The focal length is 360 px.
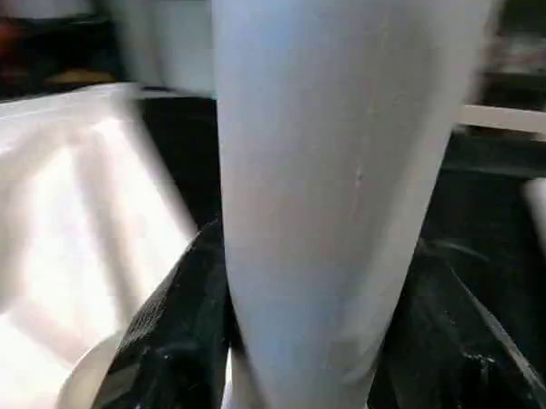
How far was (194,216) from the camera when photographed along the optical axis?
345 mm

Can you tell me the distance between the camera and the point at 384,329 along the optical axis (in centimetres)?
7.5

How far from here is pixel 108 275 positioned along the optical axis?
263 mm

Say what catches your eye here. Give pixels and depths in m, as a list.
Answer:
- leg (331,173): 0.053 m

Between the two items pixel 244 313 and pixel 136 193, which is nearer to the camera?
pixel 244 313

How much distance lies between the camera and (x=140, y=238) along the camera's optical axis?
30.3cm

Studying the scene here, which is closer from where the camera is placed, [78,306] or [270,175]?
[270,175]

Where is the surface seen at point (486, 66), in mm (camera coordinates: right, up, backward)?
(669, 434, -1120)

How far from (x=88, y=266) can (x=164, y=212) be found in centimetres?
8.6

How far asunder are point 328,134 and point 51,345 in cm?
24.0

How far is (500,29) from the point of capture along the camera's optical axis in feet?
3.451

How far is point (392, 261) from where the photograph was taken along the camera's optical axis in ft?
0.213

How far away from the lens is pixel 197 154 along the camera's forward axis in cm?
44.2

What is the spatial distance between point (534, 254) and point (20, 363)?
0.381 metres

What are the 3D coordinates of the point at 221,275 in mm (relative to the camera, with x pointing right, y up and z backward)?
(-10, -14, -72)

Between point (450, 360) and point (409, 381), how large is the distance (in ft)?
0.047

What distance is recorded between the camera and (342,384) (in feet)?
0.248

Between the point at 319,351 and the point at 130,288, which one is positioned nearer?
the point at 319,351
